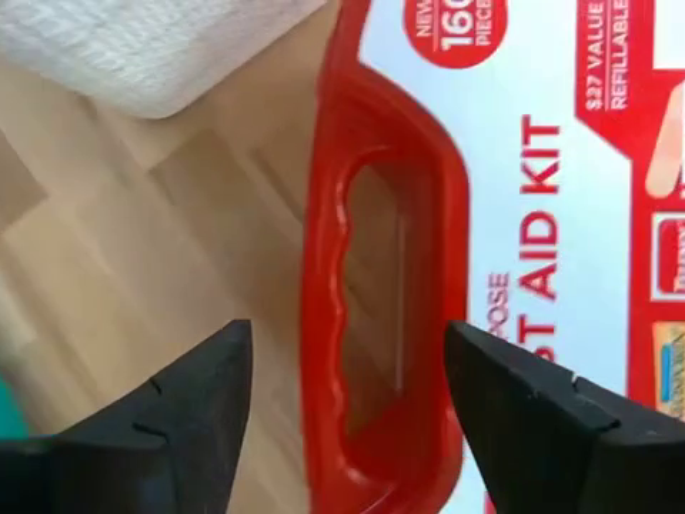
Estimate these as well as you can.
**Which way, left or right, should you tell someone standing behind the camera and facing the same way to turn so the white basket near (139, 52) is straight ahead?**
left

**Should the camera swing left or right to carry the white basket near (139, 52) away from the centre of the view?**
right

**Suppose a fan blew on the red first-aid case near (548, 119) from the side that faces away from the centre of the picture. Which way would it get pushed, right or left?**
left

